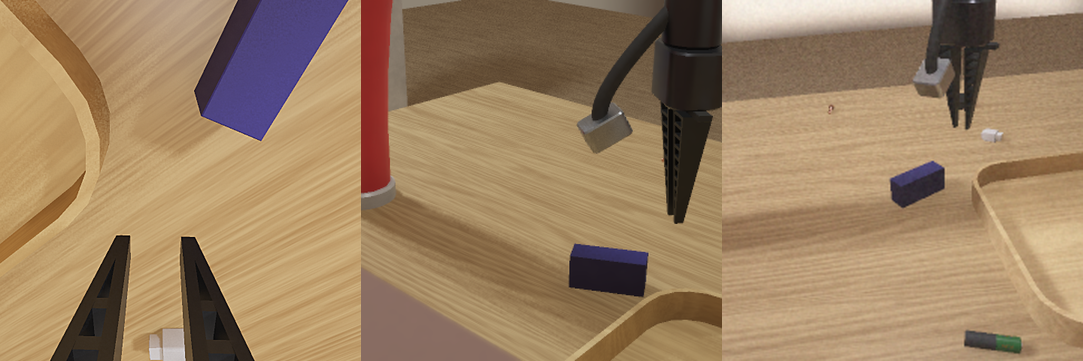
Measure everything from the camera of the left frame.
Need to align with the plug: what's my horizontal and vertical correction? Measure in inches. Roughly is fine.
Right 0 inches and down 6 inches
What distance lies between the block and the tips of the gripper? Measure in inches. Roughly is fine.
3 inches
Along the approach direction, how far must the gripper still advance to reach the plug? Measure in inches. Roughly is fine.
3 inches
